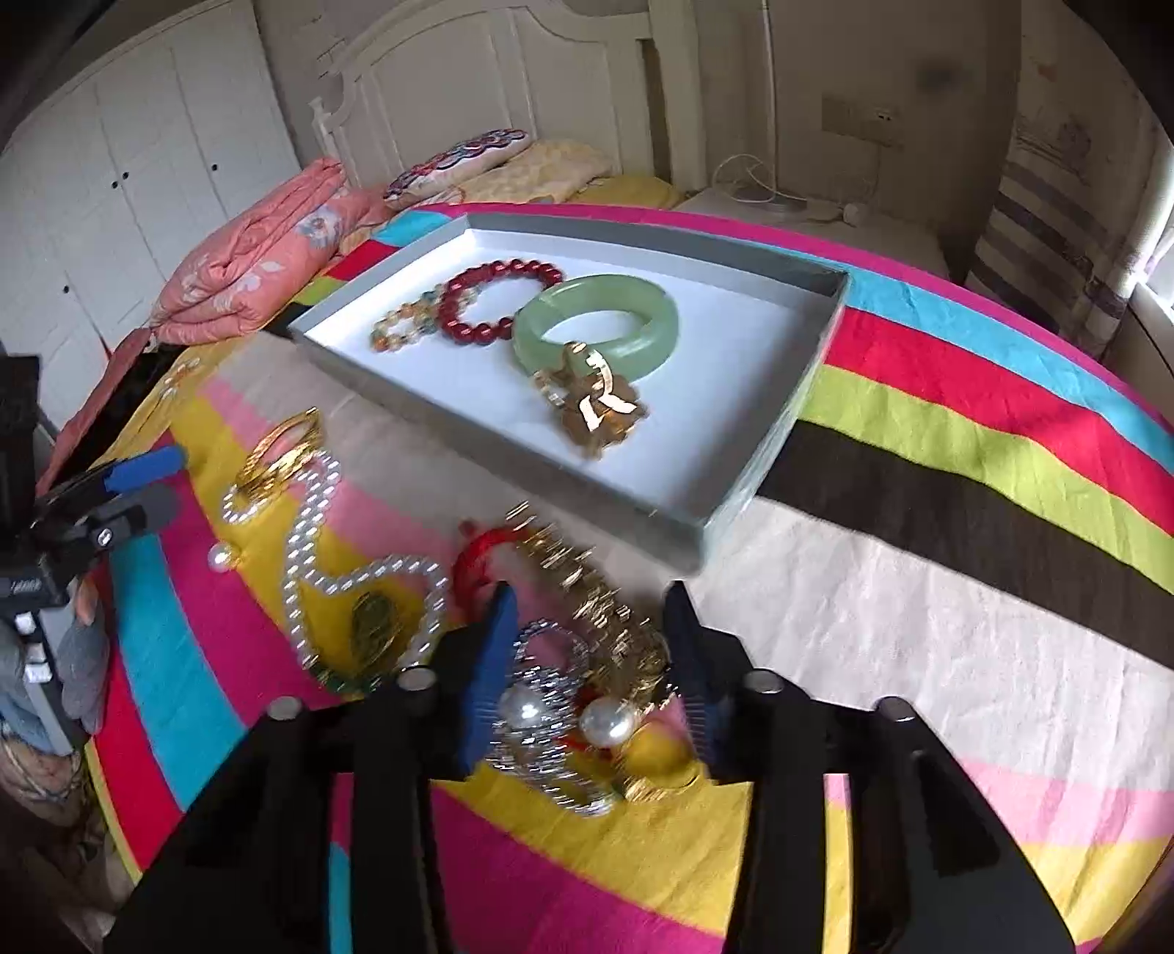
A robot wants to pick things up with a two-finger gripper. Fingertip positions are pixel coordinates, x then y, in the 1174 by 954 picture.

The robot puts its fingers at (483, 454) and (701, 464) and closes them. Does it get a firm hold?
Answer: No

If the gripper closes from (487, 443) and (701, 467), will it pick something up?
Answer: No

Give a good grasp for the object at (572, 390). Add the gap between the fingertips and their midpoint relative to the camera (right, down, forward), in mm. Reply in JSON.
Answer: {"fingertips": [[519, 405], [682, 428]], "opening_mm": 66, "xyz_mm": [2, -26, 171]}

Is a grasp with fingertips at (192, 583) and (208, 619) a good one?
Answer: No

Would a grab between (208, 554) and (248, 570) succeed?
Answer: Yes

